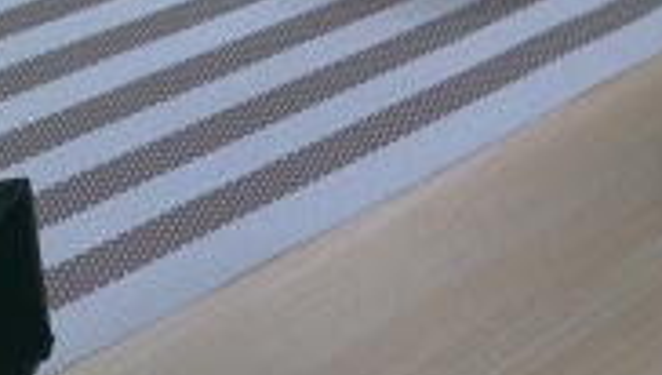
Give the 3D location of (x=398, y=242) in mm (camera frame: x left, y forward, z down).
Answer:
(-18, 212, 15)

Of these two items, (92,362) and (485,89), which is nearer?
(92,362)

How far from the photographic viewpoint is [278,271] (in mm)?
204

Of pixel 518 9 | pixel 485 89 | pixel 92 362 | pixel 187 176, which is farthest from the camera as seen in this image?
pixel 518 9

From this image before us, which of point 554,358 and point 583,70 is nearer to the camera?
point 554,358

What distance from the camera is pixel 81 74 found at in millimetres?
234

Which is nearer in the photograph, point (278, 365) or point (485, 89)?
point (278, 365)

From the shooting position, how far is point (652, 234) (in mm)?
220

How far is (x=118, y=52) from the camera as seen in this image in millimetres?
239

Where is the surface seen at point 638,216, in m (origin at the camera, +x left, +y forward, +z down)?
(-0.088, 0.223, 0.008)

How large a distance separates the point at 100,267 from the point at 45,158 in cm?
3.8

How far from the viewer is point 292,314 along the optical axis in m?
0.198

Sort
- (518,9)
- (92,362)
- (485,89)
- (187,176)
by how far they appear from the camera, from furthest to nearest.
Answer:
(518,9) → (485,89) → (187,176) → (92,362)

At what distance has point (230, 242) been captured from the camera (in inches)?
8.17

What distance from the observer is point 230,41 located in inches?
9.67

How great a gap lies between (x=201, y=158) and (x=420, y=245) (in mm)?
65

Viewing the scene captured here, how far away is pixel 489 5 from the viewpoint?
0.264 m

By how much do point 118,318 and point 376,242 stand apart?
68 mm

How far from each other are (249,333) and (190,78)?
83 millimetres

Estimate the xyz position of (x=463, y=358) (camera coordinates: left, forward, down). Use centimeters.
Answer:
(-3.3, 19.5, 4.2)

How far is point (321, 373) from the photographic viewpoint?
7.50 inches

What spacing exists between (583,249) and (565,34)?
0.082 meters

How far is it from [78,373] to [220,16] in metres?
0.120
